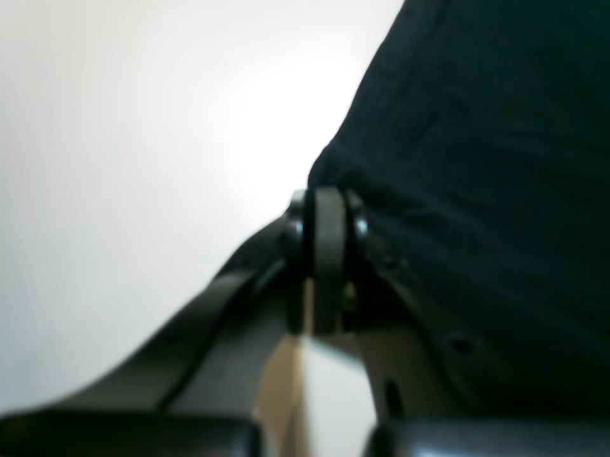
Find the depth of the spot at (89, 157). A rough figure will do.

0.17 meters.

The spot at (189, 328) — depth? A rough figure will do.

0.06 meters.

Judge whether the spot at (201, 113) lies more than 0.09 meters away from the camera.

Yes.

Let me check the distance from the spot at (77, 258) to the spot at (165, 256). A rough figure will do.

0.04 meters.

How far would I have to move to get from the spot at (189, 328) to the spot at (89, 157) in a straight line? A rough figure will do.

0.14 meters.

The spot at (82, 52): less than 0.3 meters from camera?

Yes.

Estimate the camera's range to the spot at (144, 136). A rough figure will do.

0.17 meters.

